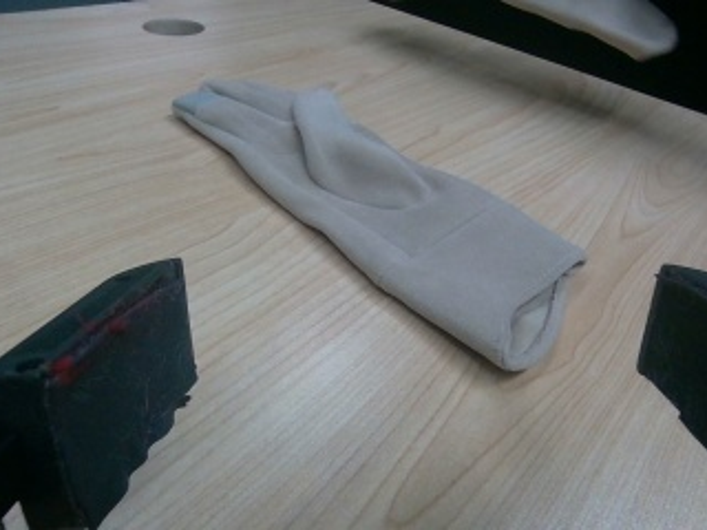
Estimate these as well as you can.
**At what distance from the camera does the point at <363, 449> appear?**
It's roughly 13.6 centimeters from the lens.

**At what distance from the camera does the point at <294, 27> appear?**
It's roughly 44.5 centimeters from the lens.

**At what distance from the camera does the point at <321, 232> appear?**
It's roughly 21.3 centimeters from the lens.

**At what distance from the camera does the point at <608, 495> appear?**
It's roughly 13.1 centimeters from the lens.

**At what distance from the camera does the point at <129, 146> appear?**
It's roughly 25.2 centimeters from the lens.

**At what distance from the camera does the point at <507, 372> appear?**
It's roughly 16.2 centimeters from the lens.

